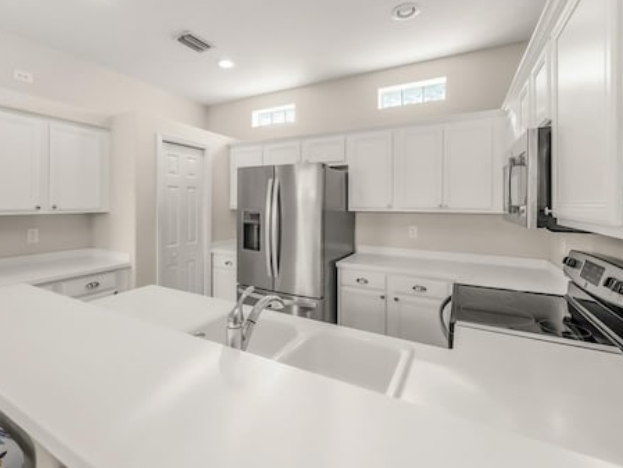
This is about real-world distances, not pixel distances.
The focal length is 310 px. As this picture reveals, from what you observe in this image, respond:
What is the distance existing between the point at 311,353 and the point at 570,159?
1215 millimetres

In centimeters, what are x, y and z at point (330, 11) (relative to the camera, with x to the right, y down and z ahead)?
(14, -168, 218)

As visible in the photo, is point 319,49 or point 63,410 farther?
point 319,49

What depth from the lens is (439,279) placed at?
2505 mm

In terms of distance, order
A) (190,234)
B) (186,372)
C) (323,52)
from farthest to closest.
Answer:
1. (190,234)
2. (323,52)
3. (186,372)

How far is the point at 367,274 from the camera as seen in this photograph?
2.75 metres

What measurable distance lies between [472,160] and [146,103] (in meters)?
3.56

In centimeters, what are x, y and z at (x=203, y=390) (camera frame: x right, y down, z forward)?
(-21, 29, 59)

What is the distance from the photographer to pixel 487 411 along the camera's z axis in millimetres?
835

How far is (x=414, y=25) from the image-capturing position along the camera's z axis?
2.39 metres

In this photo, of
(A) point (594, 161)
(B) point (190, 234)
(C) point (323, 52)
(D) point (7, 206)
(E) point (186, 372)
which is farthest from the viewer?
(B) point (190, 234)

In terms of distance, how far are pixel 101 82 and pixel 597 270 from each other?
164 inches

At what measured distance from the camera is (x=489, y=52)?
2.78m

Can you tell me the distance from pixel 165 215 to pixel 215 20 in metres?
1.88

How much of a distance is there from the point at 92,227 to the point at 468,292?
3422mm

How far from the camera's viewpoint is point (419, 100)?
10.2 ft

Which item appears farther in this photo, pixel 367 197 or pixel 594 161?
pixel 367 197

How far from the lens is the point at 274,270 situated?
2.87m

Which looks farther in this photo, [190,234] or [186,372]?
[190,234]

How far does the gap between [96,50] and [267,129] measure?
196 centimetres

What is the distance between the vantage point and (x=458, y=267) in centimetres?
276

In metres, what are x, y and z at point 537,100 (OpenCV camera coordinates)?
(1.14, -0.69, 1.57)

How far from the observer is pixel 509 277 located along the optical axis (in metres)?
2.47
